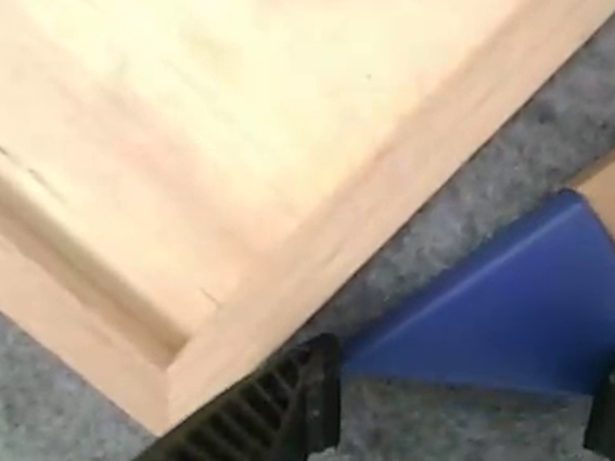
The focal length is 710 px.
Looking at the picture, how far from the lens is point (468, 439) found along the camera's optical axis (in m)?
0.126

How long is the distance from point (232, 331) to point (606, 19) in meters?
0.079

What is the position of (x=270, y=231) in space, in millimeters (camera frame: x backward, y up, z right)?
(-119, 0, -6)

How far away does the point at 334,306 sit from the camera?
0.402 ft

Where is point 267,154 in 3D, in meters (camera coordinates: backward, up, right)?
(-0.117, 0.012, -0.006)

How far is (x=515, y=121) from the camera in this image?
0.116m

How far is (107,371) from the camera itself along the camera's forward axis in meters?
0.117

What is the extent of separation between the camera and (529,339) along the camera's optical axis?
0.112 metres

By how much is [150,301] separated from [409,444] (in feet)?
0.169

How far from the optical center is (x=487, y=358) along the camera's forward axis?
0.114 metres

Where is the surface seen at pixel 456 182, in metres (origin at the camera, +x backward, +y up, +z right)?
(-0.118, 0.008, 0.025)

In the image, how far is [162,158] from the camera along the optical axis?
0.385ft

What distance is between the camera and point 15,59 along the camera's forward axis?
0.115 m

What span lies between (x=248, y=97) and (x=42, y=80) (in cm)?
3.1

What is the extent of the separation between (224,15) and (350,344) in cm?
5.6

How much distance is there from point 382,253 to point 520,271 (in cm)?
2.4

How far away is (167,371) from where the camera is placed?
116 millimetres
